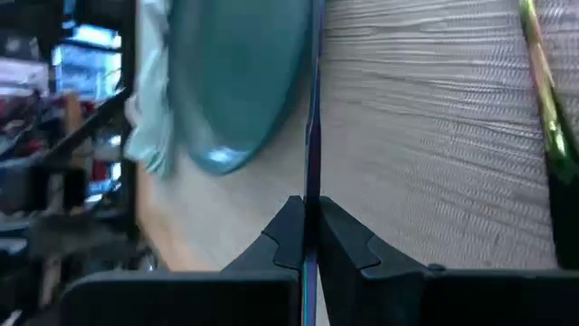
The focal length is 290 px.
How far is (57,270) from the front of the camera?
23.2cm

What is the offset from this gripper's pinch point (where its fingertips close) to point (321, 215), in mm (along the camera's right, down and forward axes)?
(-1, -3, -21)

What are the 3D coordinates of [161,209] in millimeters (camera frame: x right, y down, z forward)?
(-181, 65, 417)

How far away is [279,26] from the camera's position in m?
0.180

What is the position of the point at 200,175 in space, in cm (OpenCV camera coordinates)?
(-9.1, 1.1, 30.3)

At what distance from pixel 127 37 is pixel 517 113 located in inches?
21.27

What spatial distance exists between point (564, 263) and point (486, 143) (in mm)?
42

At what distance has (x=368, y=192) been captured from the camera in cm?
13.9

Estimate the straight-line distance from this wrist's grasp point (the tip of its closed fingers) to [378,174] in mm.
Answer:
42

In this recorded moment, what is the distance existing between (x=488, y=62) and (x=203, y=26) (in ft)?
0.772

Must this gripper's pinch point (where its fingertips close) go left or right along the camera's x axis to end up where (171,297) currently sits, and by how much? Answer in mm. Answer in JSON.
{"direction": "left", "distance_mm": 25}

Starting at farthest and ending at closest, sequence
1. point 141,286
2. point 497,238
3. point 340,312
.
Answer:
1. point 497,238
2. point 340,312
3. point 141,286

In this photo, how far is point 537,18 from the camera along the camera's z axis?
0.295 ft

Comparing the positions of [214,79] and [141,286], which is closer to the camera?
[141,286]

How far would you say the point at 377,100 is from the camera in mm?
132

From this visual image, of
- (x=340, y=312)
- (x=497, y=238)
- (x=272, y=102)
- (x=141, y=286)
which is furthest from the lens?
(x=272, y=102)

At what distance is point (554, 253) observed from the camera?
90 millimetres

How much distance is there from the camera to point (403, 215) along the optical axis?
0.126 meters

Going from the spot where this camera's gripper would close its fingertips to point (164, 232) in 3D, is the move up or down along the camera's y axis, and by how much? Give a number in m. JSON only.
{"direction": "down", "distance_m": 0.077}

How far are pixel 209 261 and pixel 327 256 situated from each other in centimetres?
24.6

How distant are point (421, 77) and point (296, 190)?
0.318 ft

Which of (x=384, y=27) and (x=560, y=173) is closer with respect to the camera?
(x=560, y=173)

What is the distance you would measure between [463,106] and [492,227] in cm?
4.4

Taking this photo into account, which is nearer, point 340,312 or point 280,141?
point 340,312

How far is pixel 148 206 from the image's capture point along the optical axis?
18.29 inches

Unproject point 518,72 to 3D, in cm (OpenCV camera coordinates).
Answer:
(7.4, -2.9, 9.4)

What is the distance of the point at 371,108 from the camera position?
0.443 ft
